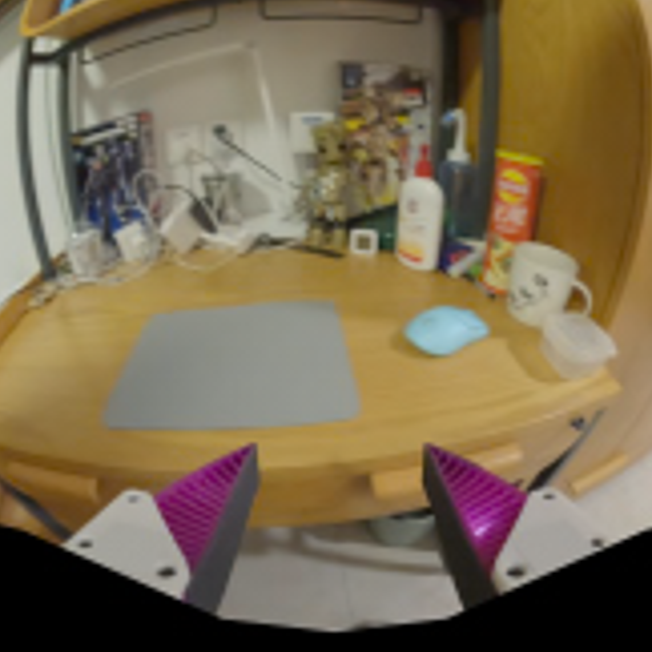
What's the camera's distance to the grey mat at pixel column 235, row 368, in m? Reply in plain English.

From the lens, the grey mat at pixel column 235, row 368 is about 0.371 meters away.

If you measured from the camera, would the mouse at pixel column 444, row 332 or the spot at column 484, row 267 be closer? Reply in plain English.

Comparing the mouse at pixel column 444, row 332 with the spot at column 484, row 267, the nearer to the camera is the mouse at pixel column 444, row 332.

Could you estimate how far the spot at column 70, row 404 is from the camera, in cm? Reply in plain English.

The z-distance from the camera to the spot at column 70, row 404 is 31.5 centimeters.

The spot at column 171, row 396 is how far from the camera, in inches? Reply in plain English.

The z-distance from the camera to the spot at column 171, row 396 is 13.2 inches.

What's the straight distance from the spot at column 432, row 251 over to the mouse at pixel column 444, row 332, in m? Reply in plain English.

The real-world distance between the spot at column 432, row 251 and the mouse at pixel column 444, row 332 is approximately 0.197 meters.

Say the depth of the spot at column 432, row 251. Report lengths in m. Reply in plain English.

The camera sees the spot at column 432, row 251 at a depth of 0.527 meters.

